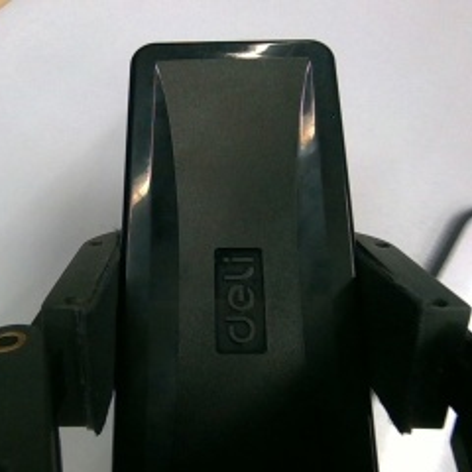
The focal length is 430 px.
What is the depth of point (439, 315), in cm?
6.3
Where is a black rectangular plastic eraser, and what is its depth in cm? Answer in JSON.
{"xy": [240, 384], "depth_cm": 7.5}
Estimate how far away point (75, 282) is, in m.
0.075
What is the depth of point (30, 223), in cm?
18.1
